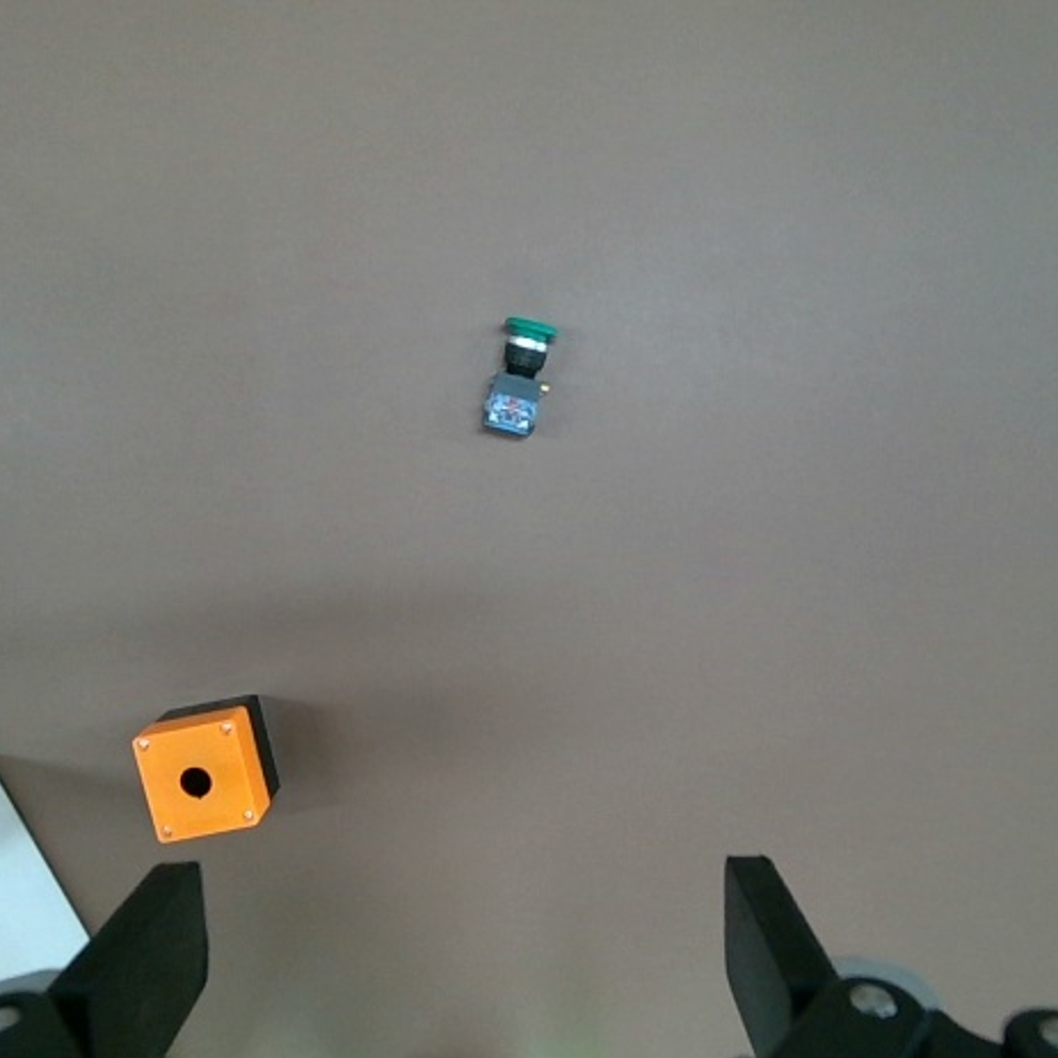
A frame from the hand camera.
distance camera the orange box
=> Depth: 23.9 inches.
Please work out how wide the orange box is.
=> I'd put it at 3.5 inches.
